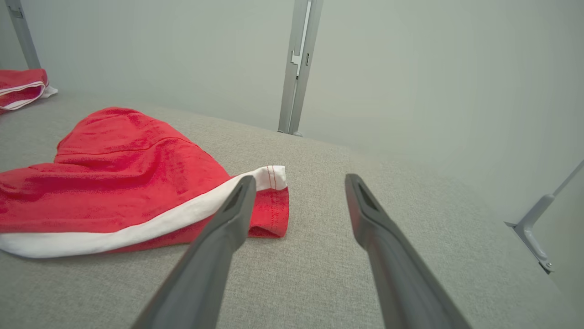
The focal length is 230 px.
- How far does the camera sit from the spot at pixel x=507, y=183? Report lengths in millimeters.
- 775 mm
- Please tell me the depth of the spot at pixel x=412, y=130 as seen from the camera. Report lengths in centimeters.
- 75.5 cm
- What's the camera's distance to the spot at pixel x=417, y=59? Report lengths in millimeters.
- 657 mm
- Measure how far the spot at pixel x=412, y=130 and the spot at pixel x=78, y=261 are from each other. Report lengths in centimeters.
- 84.5 cm
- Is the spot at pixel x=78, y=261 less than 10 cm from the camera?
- no
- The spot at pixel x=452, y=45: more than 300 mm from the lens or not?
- yes
